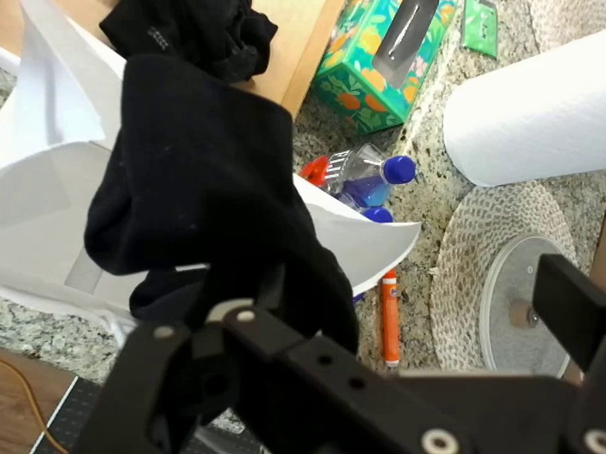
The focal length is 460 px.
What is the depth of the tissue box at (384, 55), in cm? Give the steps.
Physical span ~ 13.8 cm
Edges: (332, 32), (425, 74)
Span in pixels = sqrt((425 - 332)**2 + (74 - 32)**2) = 102 px
Distance = focal length * physical span / span in pixels = 460 * 13.8 / 102 = 62.2 cm
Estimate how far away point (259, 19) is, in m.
0.544
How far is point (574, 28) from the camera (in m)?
0.832
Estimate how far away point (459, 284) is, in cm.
62.8
